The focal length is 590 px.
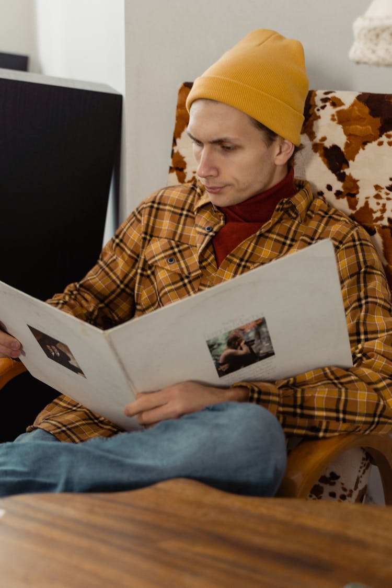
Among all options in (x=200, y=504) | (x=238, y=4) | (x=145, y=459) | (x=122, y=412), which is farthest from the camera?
(x=238, y=4)

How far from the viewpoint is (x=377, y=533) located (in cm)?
59

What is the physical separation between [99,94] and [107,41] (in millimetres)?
226

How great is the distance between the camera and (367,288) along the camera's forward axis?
3.85 feet

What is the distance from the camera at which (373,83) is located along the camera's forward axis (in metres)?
1.43

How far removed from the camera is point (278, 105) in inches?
48.1

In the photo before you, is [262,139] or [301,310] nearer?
[301,310]

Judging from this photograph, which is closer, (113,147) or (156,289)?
(156,289)

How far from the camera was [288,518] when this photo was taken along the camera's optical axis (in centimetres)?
61

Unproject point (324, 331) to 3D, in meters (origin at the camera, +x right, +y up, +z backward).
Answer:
(0.20, -0.06, -0.93)

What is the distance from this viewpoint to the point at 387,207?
131cm

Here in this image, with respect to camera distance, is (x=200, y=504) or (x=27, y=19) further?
(x=27, y=19)

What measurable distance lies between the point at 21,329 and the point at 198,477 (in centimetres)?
47

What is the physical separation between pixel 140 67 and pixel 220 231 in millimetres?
538

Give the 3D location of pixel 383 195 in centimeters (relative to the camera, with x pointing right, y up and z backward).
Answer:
(41, 22, -131)

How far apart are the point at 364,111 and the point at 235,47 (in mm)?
313

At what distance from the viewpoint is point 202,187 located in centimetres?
139

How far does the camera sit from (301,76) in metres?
1.27

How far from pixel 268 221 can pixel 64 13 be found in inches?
54.5

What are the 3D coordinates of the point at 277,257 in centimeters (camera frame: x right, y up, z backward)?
(17, 8, -127)

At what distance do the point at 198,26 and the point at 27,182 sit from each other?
591 mm

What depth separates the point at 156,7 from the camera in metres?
1.49

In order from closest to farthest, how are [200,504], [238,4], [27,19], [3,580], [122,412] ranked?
[3,580] < [200,504] < [122,412] < [238,4] < [27,19]
